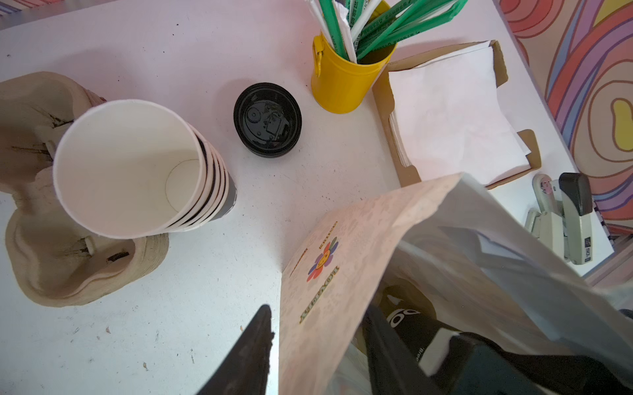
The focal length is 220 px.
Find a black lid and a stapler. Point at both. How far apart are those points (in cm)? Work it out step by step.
Black lid: pixel (267, 113), depth ≈ 31.6 cm
Stapler: pixel (559, 225), depth ≈ 36.8 cm
Difference in the image plane ≈ 50.0 cm
Depth difference = 36.8 - 31.6 = 5.2 cm
Distance = √(difference in the image plane² + depth difference²) = √(50.0² + 5.2²) = 50.3 cm
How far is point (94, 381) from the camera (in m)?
0.274
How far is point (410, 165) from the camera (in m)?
0.328
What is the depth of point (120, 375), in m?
0.279
